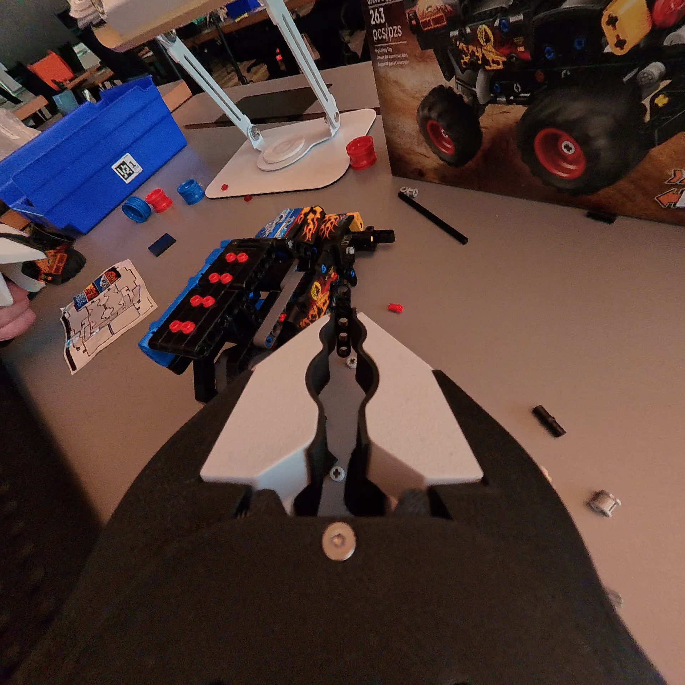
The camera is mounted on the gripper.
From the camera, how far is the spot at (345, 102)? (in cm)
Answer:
It's roughly 43.2 cm from the lens.
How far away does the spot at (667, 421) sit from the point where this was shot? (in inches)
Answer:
Roughly 5.1 in from the viewpoint.
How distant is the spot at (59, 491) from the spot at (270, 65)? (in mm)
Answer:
Estimated: 3133 mm.
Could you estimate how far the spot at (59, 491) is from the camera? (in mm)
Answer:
The depth is 200 mm.
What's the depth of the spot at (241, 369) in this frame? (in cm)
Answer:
14.7 cm from the camera.
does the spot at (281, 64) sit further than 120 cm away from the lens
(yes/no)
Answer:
yes
